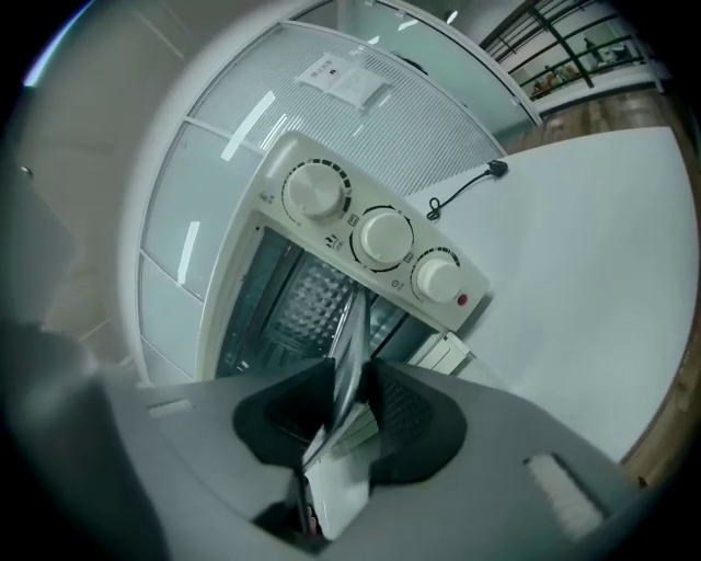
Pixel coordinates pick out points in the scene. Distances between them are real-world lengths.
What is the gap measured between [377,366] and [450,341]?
0.115m

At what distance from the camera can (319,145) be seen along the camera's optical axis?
0.101m

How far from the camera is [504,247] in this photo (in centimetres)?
17.1

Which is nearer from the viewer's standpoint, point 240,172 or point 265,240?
point 265,240

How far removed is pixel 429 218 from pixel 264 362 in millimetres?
538

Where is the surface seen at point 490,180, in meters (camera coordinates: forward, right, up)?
(0.244, 0.271, 0.195)

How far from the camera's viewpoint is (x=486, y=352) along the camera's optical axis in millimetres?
135

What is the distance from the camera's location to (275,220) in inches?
4.55

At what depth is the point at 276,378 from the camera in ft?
0.200

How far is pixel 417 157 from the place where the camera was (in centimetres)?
78.3

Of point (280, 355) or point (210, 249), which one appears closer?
point (280, 355)

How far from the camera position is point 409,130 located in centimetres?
73.0

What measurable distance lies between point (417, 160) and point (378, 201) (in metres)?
0.973

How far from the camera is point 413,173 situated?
813 mm

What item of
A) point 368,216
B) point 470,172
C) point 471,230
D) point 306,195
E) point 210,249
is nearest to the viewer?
point 306,195

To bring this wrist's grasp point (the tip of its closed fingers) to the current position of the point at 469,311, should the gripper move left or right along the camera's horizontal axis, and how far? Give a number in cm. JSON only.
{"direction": "right", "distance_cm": 13.0}

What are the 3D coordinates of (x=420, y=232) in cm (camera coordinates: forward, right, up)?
(12.5, 5.3, 3.6)

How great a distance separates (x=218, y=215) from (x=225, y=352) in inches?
39.16

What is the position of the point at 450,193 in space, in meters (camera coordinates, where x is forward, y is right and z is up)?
(0.369, 0.253, 0.221)

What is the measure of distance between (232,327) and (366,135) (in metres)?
1.025

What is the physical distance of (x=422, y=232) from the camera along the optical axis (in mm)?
126

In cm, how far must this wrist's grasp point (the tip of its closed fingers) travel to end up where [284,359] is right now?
34.6

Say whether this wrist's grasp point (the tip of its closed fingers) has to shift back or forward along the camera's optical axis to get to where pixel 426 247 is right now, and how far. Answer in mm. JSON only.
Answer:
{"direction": "forward", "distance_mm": 23}

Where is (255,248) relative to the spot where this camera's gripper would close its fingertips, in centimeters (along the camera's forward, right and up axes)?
(2.5, -7.9, 7.9)

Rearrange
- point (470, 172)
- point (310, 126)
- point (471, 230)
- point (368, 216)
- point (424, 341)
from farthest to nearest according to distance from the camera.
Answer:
point (310, 126), point (470, 172), point (471, 230), point (424, 341), point (368, 216)

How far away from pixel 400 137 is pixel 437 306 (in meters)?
1.022
